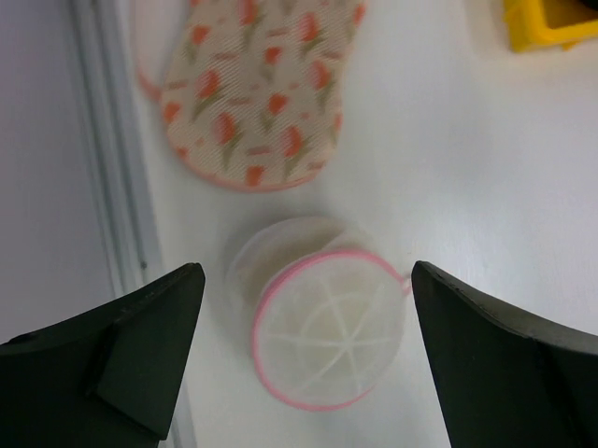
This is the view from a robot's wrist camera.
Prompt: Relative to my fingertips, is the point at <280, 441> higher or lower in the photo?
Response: lower

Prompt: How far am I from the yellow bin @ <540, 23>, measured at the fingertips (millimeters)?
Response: 363

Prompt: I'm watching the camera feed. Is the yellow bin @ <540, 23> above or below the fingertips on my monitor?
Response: above

